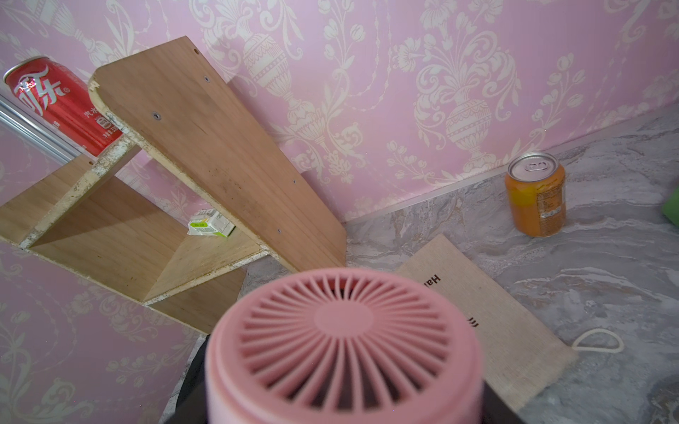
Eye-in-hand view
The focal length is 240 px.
**Question:** Is the pixel column number of the beige pouch higher than that of the image's centre column?
A: no B: yes
**Answer:** B

**Question:** If the beige pouch were pushed to the right in the image, would it end up nearer the photo's centre?
A: yes B: no
**Answer:** B

